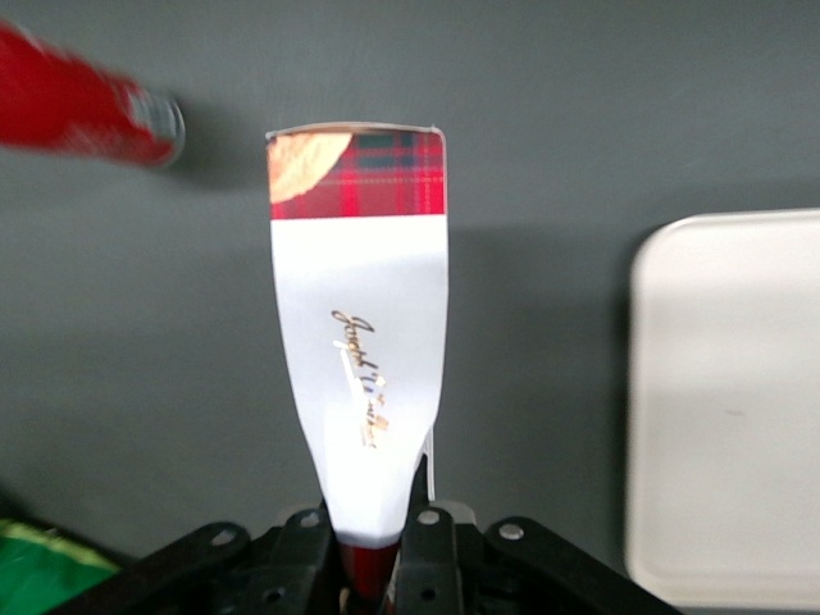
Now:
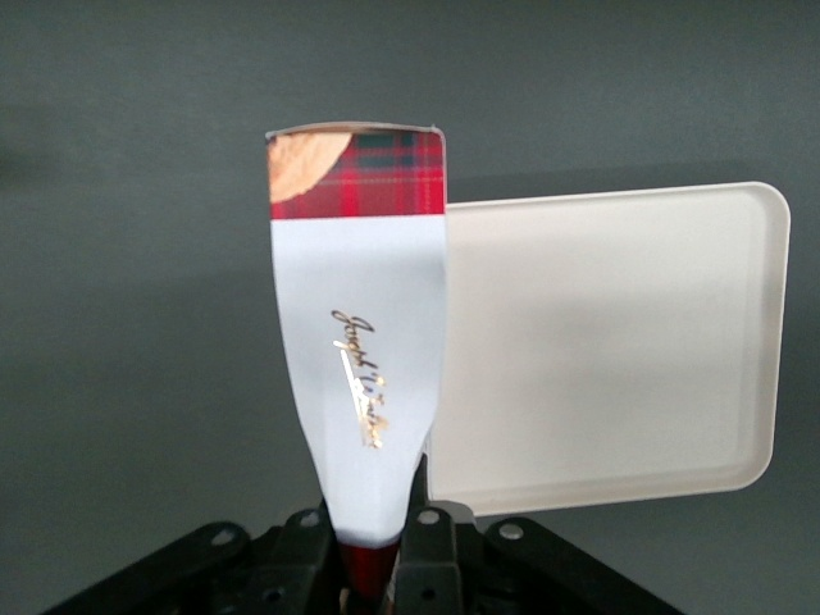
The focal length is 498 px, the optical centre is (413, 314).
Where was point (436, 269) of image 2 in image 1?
moved
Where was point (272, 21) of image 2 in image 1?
out of view
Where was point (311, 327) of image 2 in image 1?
moved
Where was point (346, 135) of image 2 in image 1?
moved
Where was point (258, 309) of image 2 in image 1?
[552, 332]
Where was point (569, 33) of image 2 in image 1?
out of view
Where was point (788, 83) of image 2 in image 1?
out of view
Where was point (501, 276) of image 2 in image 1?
out of view
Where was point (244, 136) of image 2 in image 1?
[563, 95]
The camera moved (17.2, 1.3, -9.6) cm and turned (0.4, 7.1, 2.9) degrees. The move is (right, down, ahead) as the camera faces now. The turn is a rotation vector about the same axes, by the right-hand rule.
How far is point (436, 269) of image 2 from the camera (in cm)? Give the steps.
In image 1: it moved, so can't triangulate
Estimated depth ≈ 11.1 cm
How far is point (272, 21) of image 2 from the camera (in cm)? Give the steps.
In image 1: out of view, so can't triangulate
Estimated depth ≈ 36.5 cm
